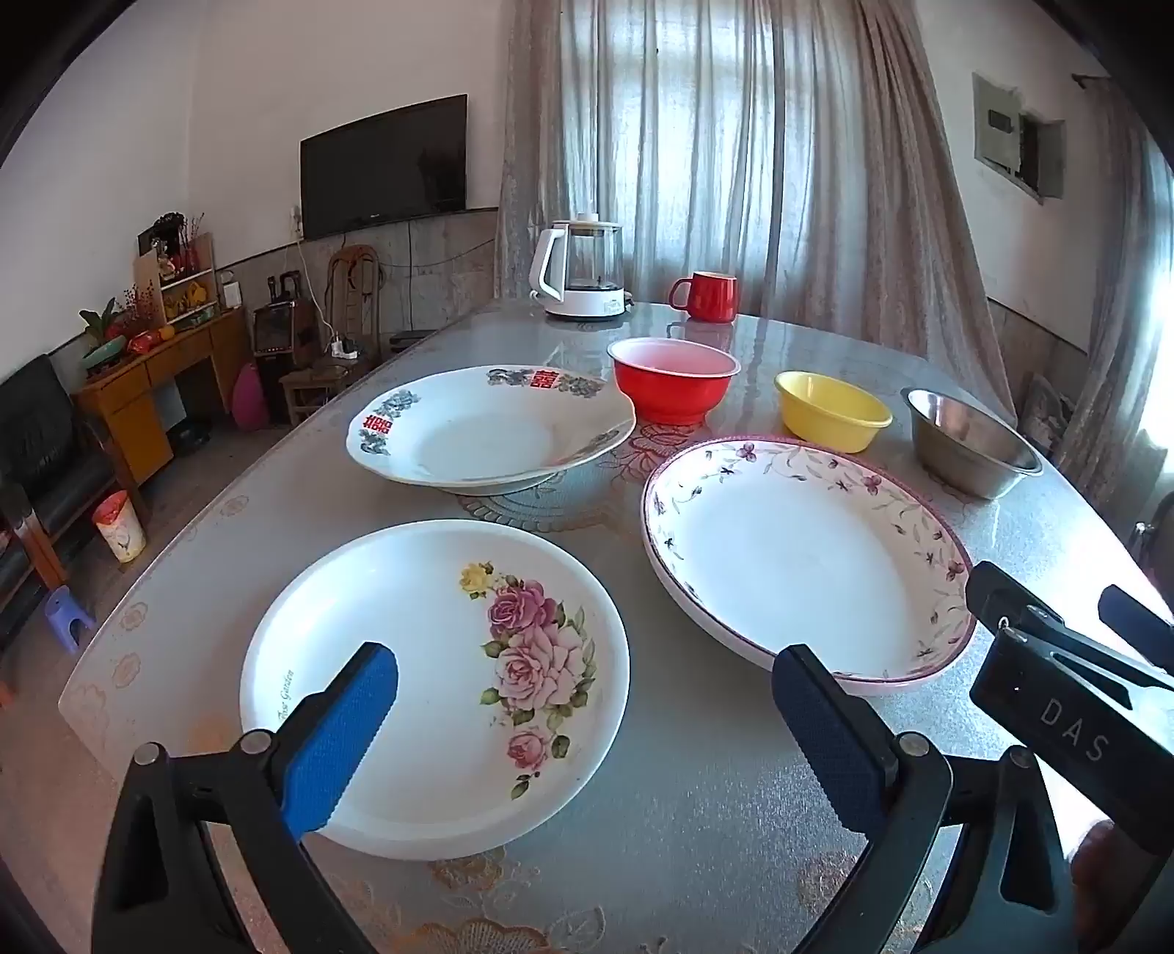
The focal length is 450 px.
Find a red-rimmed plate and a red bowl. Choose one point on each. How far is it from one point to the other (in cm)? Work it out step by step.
Red-rimmed plate: pixel (776, 541), depth ≈ 24.4 cm
Red bowl: pixel (674, 382), depth ≈ 33.0 cm
Difference in the image plane ≈ 12.3 cm
Depth difference = 33.0 − 24.4 = 8.6 cm
Distance = √(difference in the image plane² + depth difference²) = √(12.3² + 8.6²) = 15.0 cm
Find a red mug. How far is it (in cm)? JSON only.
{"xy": [711, 293], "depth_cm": 69.7}
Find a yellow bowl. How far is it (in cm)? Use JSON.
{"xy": [845, 422], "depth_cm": 31.6}
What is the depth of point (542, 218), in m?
1.64
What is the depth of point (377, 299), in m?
1.93
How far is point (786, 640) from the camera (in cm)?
18.6
